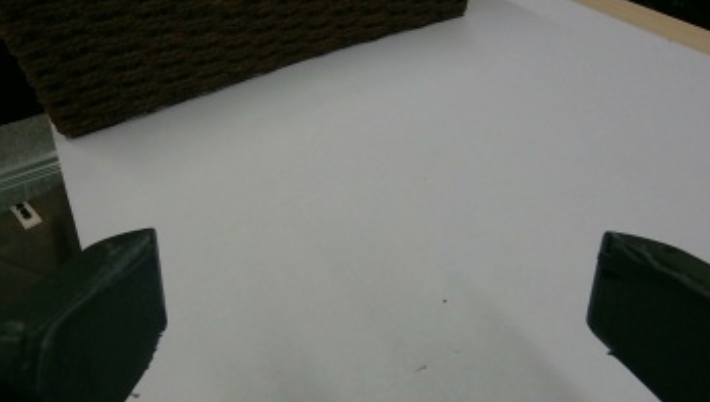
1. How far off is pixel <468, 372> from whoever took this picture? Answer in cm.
Maybe 19.3 cm.
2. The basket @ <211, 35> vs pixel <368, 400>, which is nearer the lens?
Pixel <368, 400> sits closer.
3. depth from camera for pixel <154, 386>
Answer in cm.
Pixel <154, 386> sits about 18.8 cm away.
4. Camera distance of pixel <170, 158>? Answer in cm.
The camera is 29.7 cm from pixel <170, 158>.
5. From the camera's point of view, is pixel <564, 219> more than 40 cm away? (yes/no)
no
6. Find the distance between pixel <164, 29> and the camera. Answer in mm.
302 mm or so.
